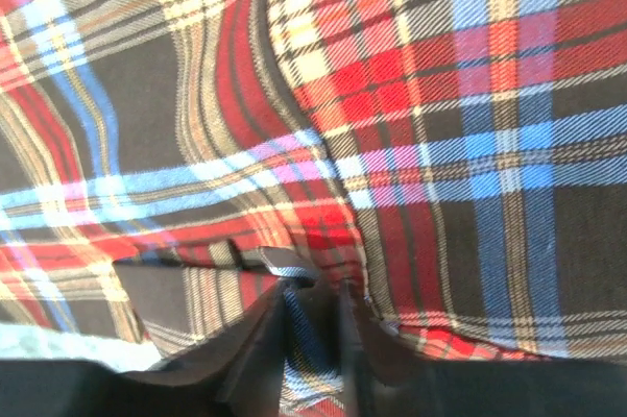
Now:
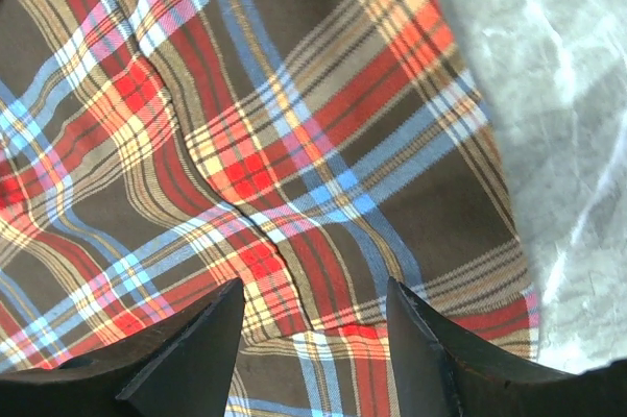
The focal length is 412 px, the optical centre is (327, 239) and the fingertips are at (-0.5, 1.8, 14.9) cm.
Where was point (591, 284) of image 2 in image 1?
out of view
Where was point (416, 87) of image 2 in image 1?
out of view
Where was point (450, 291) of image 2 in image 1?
[599, 336]
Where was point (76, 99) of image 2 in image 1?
out of view
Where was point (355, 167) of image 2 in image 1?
[562, 122]
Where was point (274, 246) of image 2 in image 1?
[354, 213]
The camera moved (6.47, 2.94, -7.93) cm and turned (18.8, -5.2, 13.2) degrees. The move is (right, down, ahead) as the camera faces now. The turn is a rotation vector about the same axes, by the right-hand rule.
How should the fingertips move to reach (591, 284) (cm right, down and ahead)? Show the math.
In image 1: out of view, so can't triangulate
Depth by eye ≈ 16.8 cm
Right of the camera = (x − centre x) × depth ÷ focal length = (591 − 327) × 16.8 ÷ 412 = 10.8 cm
Down from the camera = (y − centre y) × depth ÷ focal length = (284 − 239) × 16.8 ÷ 412 = 1.8 cm
From the fingertips = (right, down, depth) − fingertips = (10.8, 1.8, 16.8) − (-0.5, 1.8, 14.9) = (11.3, 0.0, 1.9) cm
Between the fingers? no
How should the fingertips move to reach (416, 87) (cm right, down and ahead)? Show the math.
In image 1: out of view, so can't triangulate
Depth by eye ≈ 16.0 cm
Right of the camera = (x − centre x) × depth ÷ focal length = (416 − 327) × 16.0 ÷ 412 = 3.5 cm
Down from the camera = (y − centre y) × depth ÷ focal length = (87 − 239) × 16.0 ÷ 412 = -5.9 cm
From the fingertips = (right, down, depth) − fingertips = (3.5, -5.9, 16.0) − (-0.5, 1.8, 14.9) = (4.0, -7.7, 1.1) cm
Between the fingers? no
